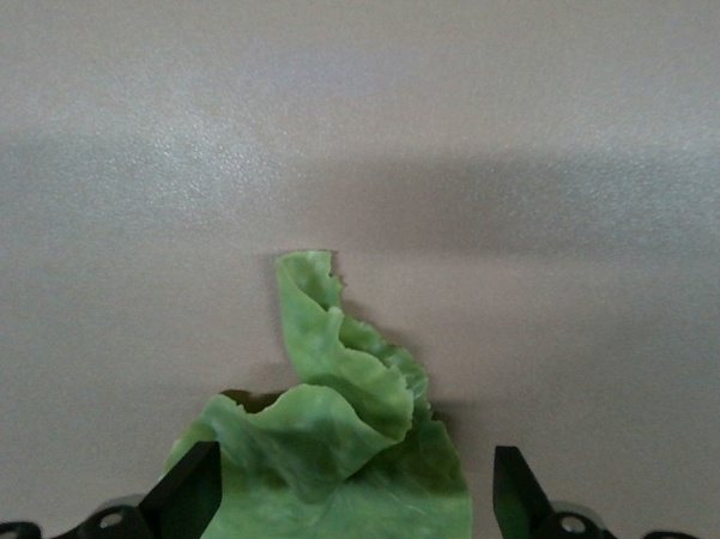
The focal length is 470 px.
tool tip to the ruffled leaf at (342, 480) - 0.3 in.
